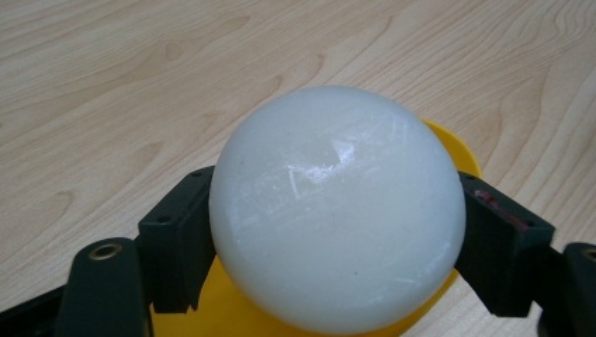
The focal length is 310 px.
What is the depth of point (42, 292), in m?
0.139
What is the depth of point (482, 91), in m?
0.196
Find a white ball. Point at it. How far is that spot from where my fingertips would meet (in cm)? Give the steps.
Where the fingertips would meet: at (324, 189), depth ≈ 11.4 cm
White ball: at (338, 212), depth ≈ 7.0 cm
Forward = object depth − fingertip depth = 7.0 − 11.4 = -4.4 cm
Right of the fingertips ≈ -0.1 cm
Down from the fingertips ≈ 0.3 cm
Straight-line distance = √(forward² + right² + down²) = √((-4.4)² + (-0.1)² + 0.3²) = 4.4 cm
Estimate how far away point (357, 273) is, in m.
0.066
